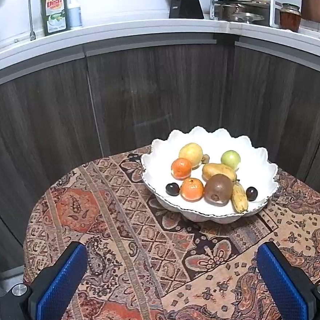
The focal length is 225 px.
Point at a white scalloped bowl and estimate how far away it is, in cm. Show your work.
Location: (265, 160)
Opposite edges: (144, 170), (274, 180)
Apparent size = sqrt((274 - 144)^2 + (180 - 170)^2) = 130 px
Actual size ≈ 26.9 cm
Distance from the camera = focal length * actual size / apparent size = 225 * 26.9 / 130 = 46.6 cm
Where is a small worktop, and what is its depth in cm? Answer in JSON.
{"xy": [137, 299], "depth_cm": 30.1}
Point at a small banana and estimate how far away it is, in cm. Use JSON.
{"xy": [240, 197], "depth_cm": 41.2}
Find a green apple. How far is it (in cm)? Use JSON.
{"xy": [229, 160], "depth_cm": 49.6}
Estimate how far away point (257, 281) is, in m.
0.319
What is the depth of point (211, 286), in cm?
31.8
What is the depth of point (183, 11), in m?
0.866
